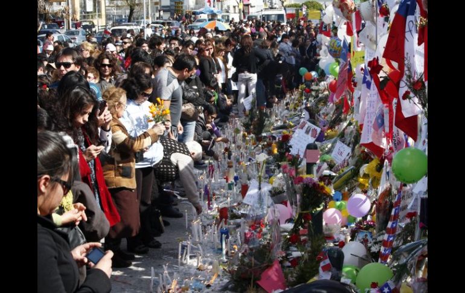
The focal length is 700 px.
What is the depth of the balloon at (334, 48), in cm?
1060.2
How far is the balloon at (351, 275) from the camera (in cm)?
441.4
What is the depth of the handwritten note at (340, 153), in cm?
685.9
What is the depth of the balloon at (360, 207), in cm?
539.8
